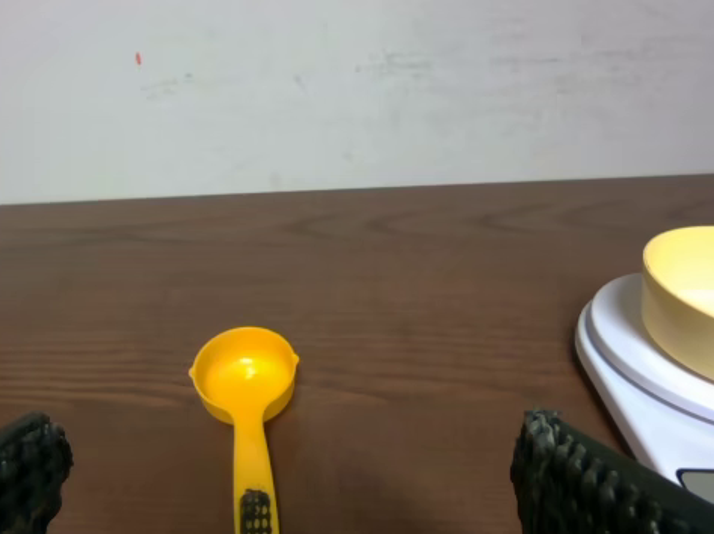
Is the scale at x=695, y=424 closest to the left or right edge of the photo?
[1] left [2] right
[2]
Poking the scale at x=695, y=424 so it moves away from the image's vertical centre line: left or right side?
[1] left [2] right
[1]
